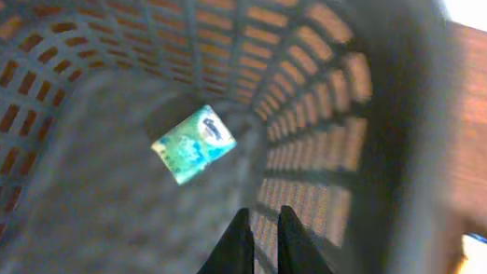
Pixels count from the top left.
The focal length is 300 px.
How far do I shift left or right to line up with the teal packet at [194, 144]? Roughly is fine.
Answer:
left 8 centimeters
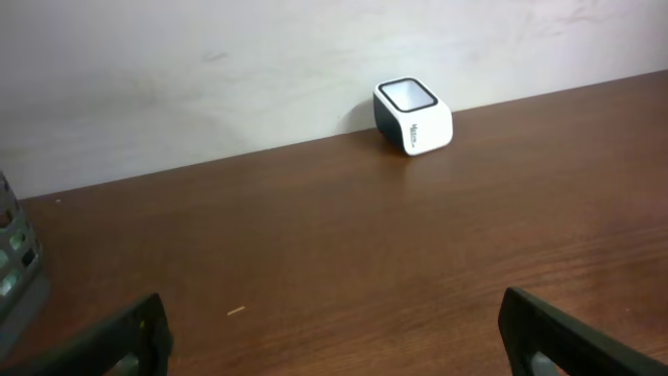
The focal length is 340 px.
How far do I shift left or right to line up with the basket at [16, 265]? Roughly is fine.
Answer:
left 31 centimeters
